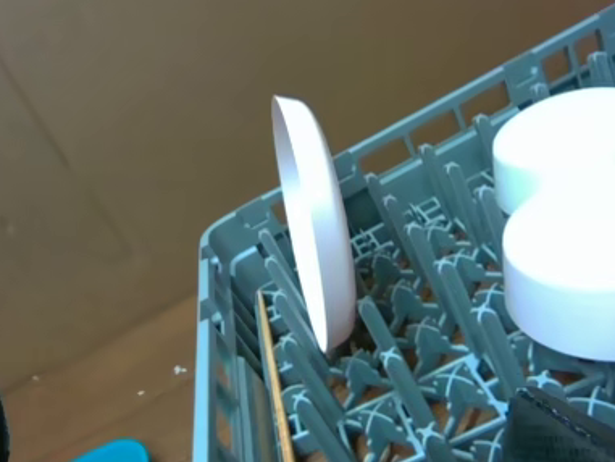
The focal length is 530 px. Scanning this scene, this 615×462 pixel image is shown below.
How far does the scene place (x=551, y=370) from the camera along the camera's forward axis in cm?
31.9

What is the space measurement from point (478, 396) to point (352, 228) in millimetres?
244

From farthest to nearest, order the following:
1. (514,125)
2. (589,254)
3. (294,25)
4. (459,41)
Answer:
1. (459,41)
2. (294,25)
3. (514,125)
4. (589,254)

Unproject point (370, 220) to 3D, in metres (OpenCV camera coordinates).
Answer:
(0.062, -0.011, 0.537)

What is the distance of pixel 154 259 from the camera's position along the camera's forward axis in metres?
0.614

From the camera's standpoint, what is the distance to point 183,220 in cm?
60.3

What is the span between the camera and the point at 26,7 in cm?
47.8

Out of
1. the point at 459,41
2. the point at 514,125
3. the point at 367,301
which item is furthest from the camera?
the point at 459,41

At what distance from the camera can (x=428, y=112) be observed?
0.501 metres

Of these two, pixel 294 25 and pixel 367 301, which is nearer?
pixel 367 301

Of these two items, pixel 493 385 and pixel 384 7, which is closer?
pixel 493 385

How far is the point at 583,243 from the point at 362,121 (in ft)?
1.172

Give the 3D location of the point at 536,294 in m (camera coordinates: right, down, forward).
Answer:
(0.117, 0.033, 0.284)

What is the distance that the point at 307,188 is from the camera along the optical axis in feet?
0.973

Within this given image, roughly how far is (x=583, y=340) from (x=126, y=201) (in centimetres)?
46.6

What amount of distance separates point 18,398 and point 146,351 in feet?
0.659

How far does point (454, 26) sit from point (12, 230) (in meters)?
0.542

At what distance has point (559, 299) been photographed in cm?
27.4

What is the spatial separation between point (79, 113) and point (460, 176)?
38.4cm

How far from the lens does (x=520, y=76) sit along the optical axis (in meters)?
0.505

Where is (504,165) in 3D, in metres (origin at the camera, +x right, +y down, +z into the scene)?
(0.139, -0.047, 0.388)

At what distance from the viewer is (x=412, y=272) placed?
1.495ft
